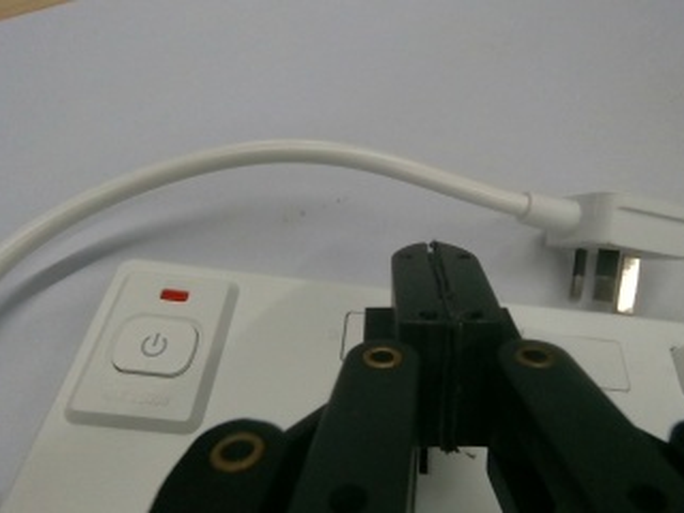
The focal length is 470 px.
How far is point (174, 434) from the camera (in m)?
0.10
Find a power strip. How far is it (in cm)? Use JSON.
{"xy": [214, 347], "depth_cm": 11.0}
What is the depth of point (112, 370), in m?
0.10
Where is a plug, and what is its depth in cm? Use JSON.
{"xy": [633, 227], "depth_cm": 13.7}
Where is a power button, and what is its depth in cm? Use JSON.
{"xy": [154, 351], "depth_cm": 10.7}
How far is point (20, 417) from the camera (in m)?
0.12
